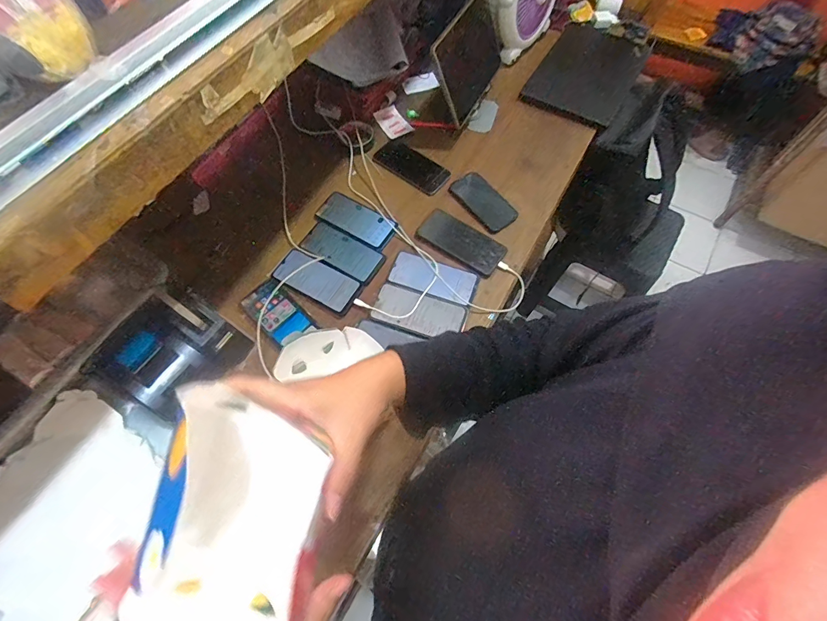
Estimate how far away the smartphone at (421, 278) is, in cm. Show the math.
Edges: (393, 265), (475, 292)
Real span across the line of sight ≈ 16.2 cm
Span in the image = sqrt((475 - 393)^2 + (292 - 265)^2) = 86 px
Focal length ≈ 410 px
Distance from the camera = focal length * real span / span in the image = 410 * 16.2 / 86 = 77.2 cm
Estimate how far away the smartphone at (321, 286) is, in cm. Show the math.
Edges: (281, 261), (352, 300)
Real span across the line of sight ≈ 15.1 cm
Span in the image = sqrt((352 - 281)^2 + (300 - 261)^2) = 81 px
Distance from the camera = focal length * real span / span in the image = 410 * 15.1 / 81 = 76.4 cm
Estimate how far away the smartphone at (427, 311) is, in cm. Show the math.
Edges: (376, 299), (461, 328)
Real span across the line of sight ≈ 16.4 cm
Span in the image = sqrt((461 - 376)^2 + (328 - 299)^2) = 90 px
Distance from the camera = focal length * real span / span in the image = 410 * 16.4 / 90 = 74.7 cm
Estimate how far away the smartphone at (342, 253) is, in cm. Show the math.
Edges: (308, 233), (377, 272)
Real span across the line of sight ≈ 15.3 cm
Span in the image = sqrt((377 - 308)^2 + (272 - 233)^2) = 79 px
Distance from the camera = focal length * real span / span in the image = 410 * 15.3 / 79 = 79.4 cm
